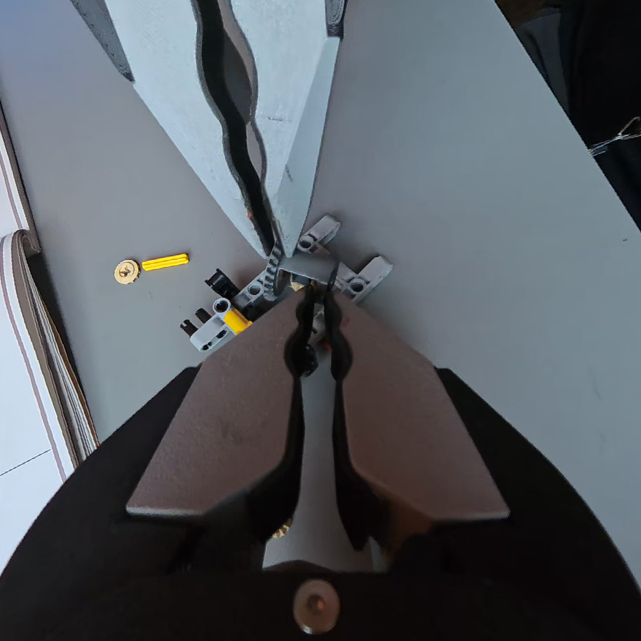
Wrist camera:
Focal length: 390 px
Point (382,187) vs point (411,444), which is nearer the lens? Answer in a sentence.
Answer:
Point (411,444) sits closer.
I need to know if point (392,230) is closer than 80mm to the camera.
Answer:
no
i need the depth for point (222,111)
Answer in a sentence.
Answer:
It's about 118mm away.
Tell me the depth offset from point (218,190) to point (519,93). Tell me briefly.
Answer:
69mm behind.
Estimate the camera's range to point (207,509). Answer in a sentence.
Answer:
I'd say 64mm.
Find the distance between point (207,509) and point (411,444). Tell me briefly.
Answer:
About 39mm.
